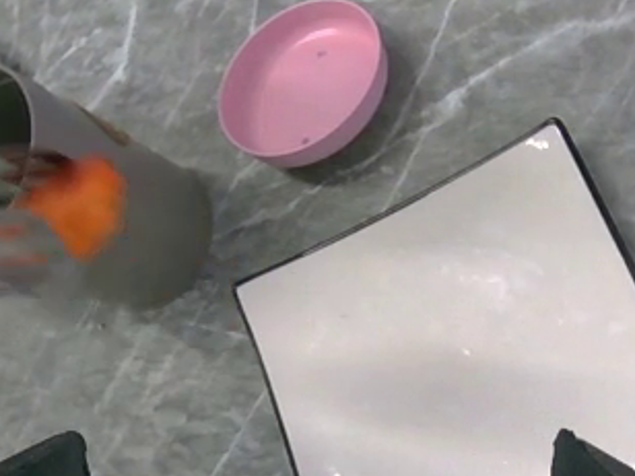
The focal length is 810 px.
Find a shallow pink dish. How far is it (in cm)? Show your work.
Pixel: (308, 79)
Edges: (242, 148), (371, 18)
Size in the image = sqrt((371 - 242)^2 + (148 - 18)^2) = 183 px
Actual size: about 11.1 cm
Depth = focal length * actual size / size in the image = 810 * 11.1 / 183 = 49.1 cm
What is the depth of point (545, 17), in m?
0.460
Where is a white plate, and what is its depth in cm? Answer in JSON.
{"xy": [477, 324], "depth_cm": 44.0}
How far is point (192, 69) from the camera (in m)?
0.567
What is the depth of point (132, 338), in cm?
55.7
